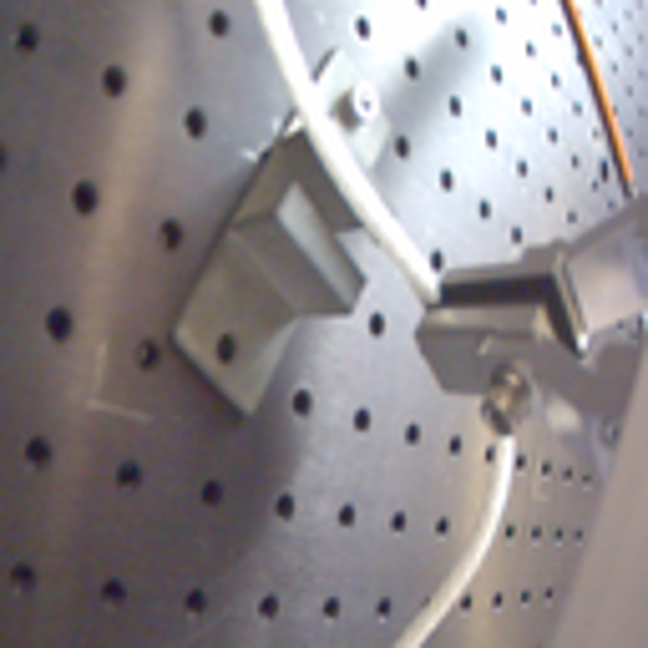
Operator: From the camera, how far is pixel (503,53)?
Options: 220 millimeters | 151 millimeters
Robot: 220 millimeters
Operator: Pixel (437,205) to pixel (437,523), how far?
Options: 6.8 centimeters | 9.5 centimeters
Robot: 9.5 centimeters
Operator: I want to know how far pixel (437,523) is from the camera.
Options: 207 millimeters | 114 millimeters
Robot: 207 millimeters
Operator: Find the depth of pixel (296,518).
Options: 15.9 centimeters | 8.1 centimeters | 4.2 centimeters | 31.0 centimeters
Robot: 15.9 centimeters
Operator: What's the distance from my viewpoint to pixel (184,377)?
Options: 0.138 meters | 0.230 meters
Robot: 0.138 meters
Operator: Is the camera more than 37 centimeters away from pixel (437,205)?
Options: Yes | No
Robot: No
